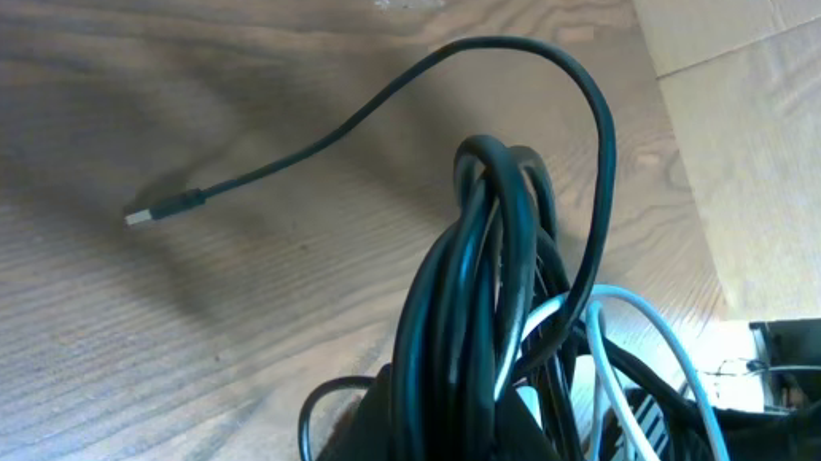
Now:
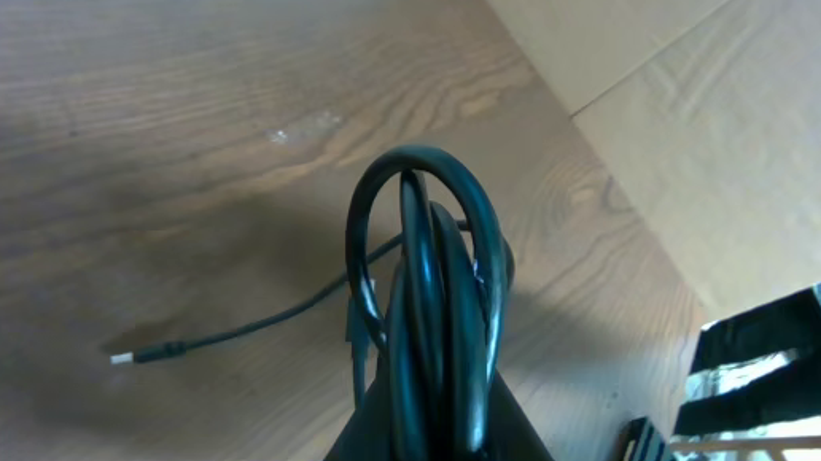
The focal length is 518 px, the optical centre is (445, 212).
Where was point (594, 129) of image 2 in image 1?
[677, 97]
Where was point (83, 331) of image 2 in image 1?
[162, 134]
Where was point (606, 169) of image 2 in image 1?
[676, 142]
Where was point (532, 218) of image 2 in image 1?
[597, 166]
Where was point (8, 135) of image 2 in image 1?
out of view
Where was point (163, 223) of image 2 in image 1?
[255, 51]
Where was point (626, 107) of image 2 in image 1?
[720, 83]
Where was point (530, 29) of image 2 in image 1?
out of view
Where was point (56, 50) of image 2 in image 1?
out of view
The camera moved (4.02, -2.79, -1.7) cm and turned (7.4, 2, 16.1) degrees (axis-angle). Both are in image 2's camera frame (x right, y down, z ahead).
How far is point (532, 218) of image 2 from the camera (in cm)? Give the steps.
Same point in image 1: (597, 166)
Lens distortion: small
Corrected for the turn = (597, 166) rotated by (-7.4, -2, -16.1) degrees = (568, 195)
Shift in x = 568 - 532 = 36 px
Pixels from centre = 568 - 445 = 123 px
Depth = (focal length × move right - pixels from centre × move ahead) / shift = (518 × 4.02 - 123 × (-1.7)) / 36 = (2082.36 - (-209.1)) / 36 = 2291.46 / 36 = 63.7 cm
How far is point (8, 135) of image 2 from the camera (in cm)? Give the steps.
Same point in image 1: out of view, so can't triangulate
Depth by eye ≈ 29.9 cm
